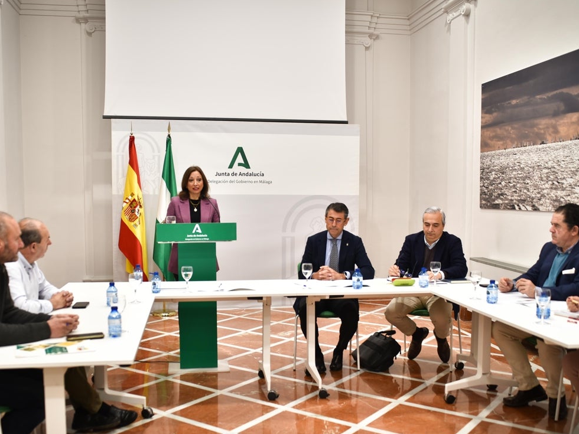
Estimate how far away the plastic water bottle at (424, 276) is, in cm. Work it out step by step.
Opposite edges: (423, 267), (424, 288)
Physical size ≈ 15.7 cm
Apparent size = √((424 − 423)² + (288 − 267)²) = 21 px
Focal length ≈ 550 px
Distance from the camera = focal length × physical size / apparent size = 550 × 15.7 / 21 = 411.2 cm
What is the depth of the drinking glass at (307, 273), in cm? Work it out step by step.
Opposite edges: (305, 262), (306, 286)
Physical size ≈ 17.2 cm
Apparent size = √((306 − 305)² + (286 − 262)²) = 24 px
Distance from the camera = focal length × physical size / apparent size = 550 × 17.2 / 24 = 394.2 cm
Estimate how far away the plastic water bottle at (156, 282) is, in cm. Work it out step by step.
Opposite edges: (156, 271), (156, 293)
Physical size ≈ 15.4 cm
Apparent size = 293 − 271 = 22 px
Distance from the camera = focal length × physical size / apparent size = 550 × 15.4 / 22 = 385.0 cm
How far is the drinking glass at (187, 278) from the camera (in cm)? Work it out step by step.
Opposite edges: (187, 265), (187, 289)
Physical size ≈ 16.4 cm
Apparent size = 289 − 265 = 24 px
Distance from the camera = focal length × physical size / apparent size = 550 × 16.4 / 24 = 375.8 cm
